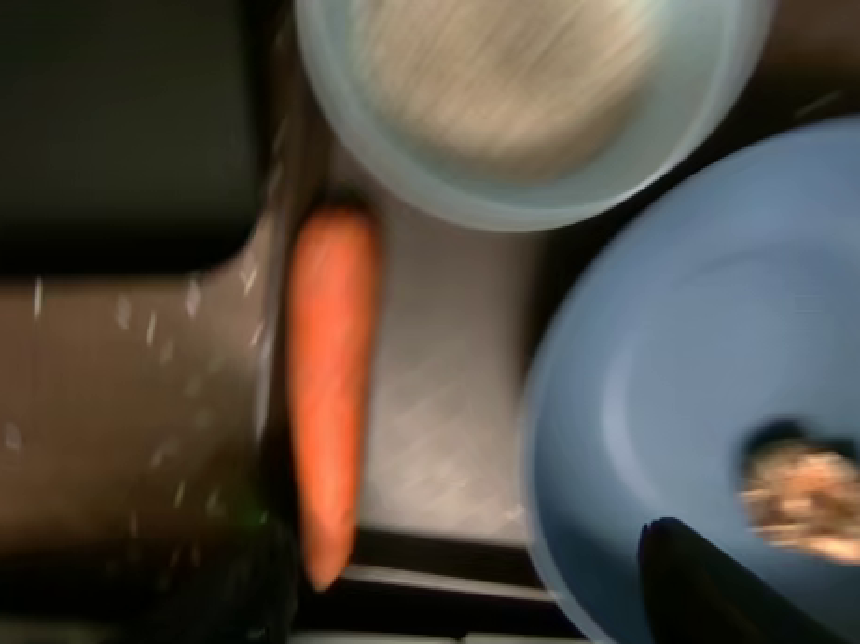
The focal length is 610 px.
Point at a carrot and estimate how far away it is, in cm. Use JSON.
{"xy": [338, 254], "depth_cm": 20.1}
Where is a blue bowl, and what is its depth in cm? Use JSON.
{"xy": [823, 295], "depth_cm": 23.3}
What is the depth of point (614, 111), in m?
0.203
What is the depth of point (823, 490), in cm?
23.9
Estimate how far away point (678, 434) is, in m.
0.245
